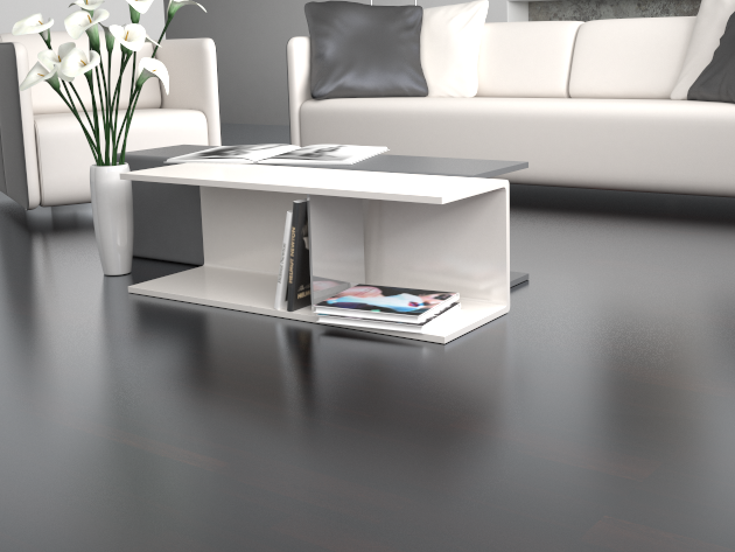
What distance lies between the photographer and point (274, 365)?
2078mm

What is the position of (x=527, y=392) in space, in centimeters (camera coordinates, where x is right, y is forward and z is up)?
(29, 187, -21)

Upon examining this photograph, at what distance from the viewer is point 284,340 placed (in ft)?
7.38

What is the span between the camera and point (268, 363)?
2.09 m

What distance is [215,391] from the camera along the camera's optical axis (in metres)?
1.94

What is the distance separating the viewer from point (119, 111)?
13.5 ft

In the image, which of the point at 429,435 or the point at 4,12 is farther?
the point at 4,12

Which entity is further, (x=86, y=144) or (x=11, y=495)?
(x=86, y=144)

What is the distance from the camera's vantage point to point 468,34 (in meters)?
4.67

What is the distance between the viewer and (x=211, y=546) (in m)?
1.35

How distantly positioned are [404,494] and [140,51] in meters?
3.45

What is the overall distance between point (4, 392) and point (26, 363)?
0.18 meters

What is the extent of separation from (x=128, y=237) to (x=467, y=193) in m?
1.15

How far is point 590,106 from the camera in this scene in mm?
3821

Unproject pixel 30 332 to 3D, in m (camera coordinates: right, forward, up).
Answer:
(-0.77, 2.39, -0.13)

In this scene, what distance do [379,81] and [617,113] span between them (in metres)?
1.26

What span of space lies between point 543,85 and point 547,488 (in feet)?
10.7

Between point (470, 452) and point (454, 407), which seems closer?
point (470, 452)

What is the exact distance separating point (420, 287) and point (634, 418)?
89 centimetres

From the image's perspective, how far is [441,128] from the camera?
4.19 metres

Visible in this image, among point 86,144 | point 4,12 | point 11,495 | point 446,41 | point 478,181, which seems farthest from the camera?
point 4,12

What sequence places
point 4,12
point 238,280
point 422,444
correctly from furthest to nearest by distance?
point 4,12 → point 238,280 → point 422,444

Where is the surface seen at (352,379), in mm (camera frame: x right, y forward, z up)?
(-27, 1974, -197)
